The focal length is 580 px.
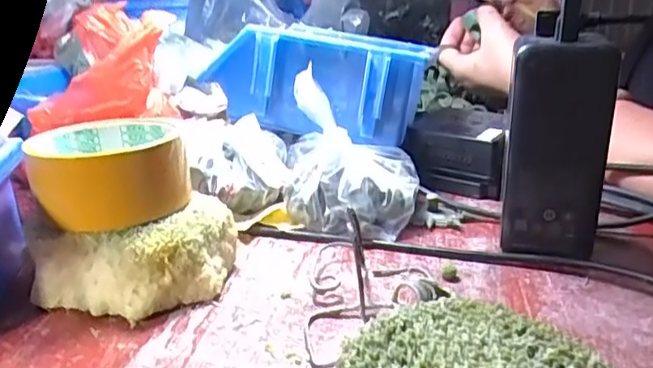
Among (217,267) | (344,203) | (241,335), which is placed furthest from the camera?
(344,203)

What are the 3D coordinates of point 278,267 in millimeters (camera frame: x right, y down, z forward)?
(-30, 53, 364)

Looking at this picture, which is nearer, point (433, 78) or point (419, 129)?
point (419, 129)

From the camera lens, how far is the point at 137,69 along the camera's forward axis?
1.347 feet

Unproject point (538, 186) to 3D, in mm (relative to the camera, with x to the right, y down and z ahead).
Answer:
(127, 1, 347)

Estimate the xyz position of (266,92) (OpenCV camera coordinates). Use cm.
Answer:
(-4.6, -7.2, 45.0)

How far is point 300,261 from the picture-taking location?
372 mm

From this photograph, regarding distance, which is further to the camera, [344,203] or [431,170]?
[431,170]

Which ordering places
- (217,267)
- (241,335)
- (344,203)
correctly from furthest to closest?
1. (344,203)
2. (217,267)
3. (241,335)

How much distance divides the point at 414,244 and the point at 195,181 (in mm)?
156

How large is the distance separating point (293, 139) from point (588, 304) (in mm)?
248

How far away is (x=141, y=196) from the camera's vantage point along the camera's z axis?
331mm

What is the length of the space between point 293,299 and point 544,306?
0.453 ft

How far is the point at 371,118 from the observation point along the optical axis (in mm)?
435

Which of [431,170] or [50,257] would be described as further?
[431,170]

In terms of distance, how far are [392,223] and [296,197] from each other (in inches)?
2.72

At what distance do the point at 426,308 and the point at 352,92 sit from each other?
23.5 cm

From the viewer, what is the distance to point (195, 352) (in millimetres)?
291

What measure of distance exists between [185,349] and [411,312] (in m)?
0.123

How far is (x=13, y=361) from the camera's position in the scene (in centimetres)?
28.8

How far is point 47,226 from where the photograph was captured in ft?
1.058

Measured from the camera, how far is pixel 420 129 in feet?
1.520

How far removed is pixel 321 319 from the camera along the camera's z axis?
309 millimetres
